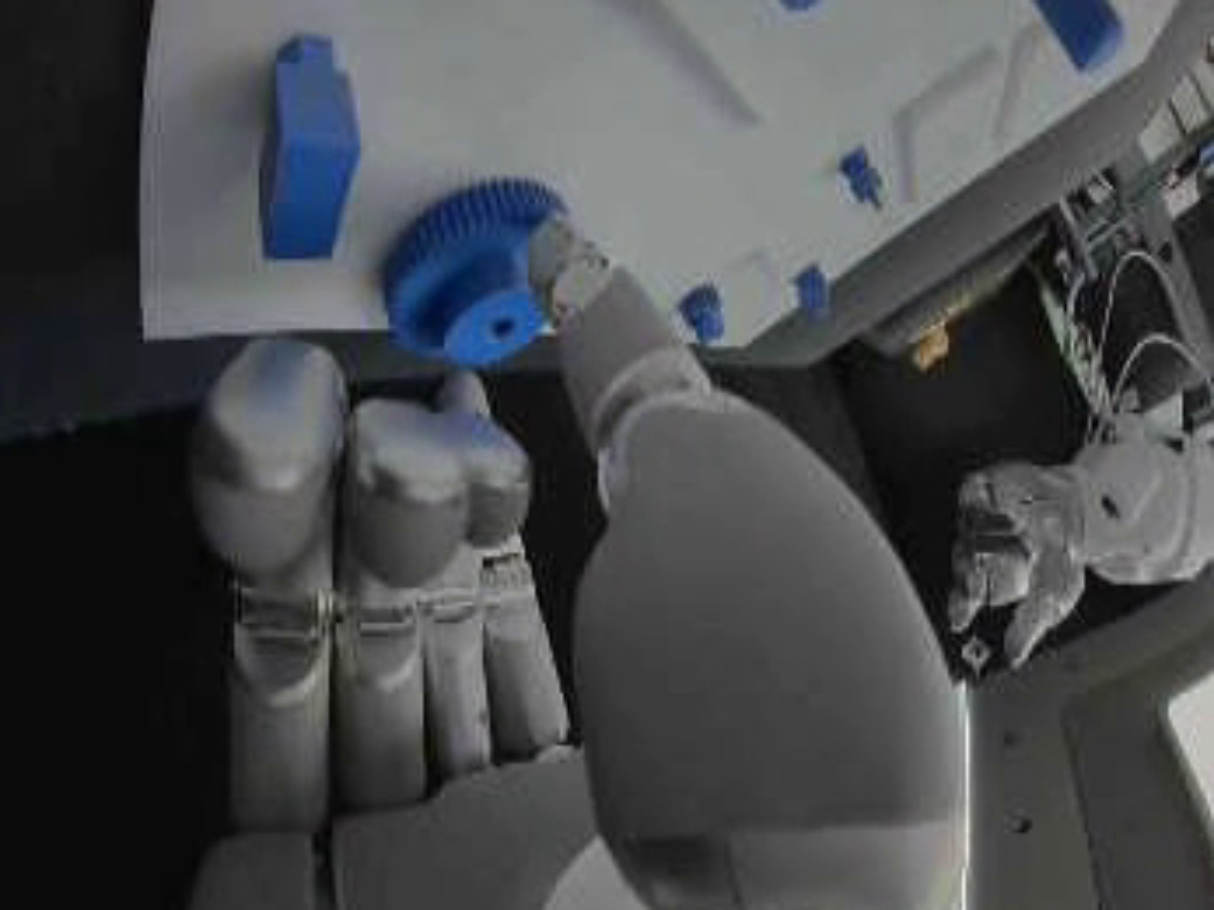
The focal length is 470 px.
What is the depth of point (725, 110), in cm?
11.8
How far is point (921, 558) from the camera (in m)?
2.41
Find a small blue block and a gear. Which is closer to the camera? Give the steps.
Small blue block: at (306, 145), depth ≈ 5.2 cm
Gear: at (474, 271), depth ≈ 11.7 cm
Compare the depths: 5.2 < 11.7
Closer: small blue block
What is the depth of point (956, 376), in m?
2.13
